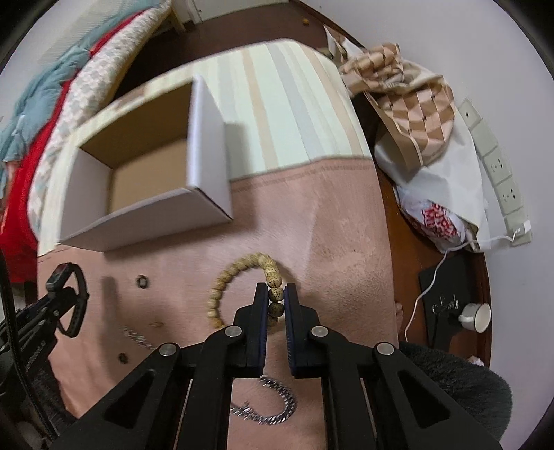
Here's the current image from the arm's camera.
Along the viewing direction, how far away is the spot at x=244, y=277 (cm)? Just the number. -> 17.1
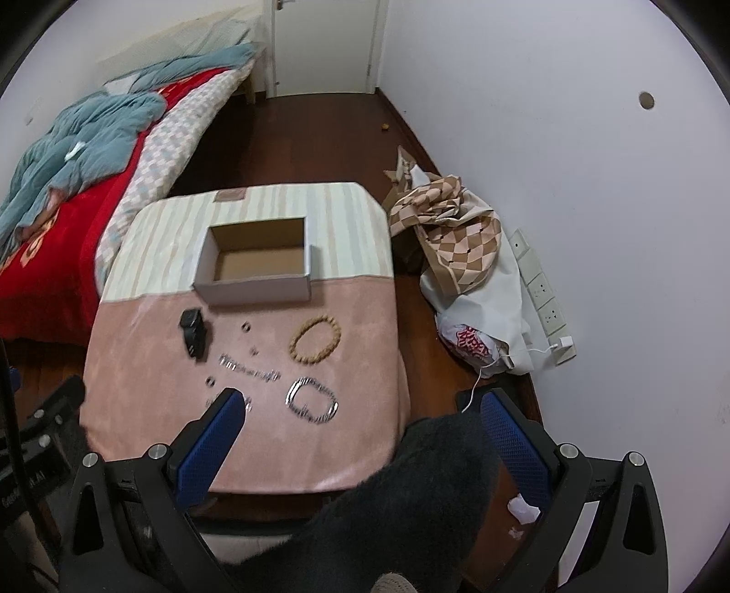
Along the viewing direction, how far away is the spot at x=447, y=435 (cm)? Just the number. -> 30.3
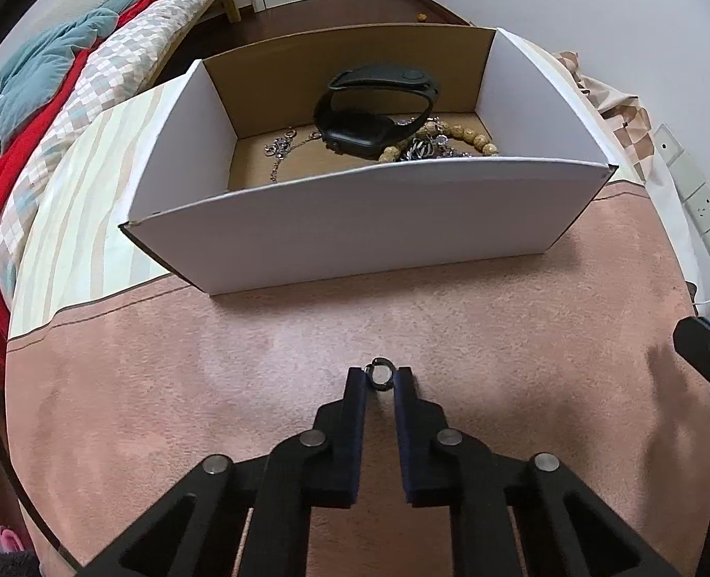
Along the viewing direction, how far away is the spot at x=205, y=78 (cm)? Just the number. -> 13.7
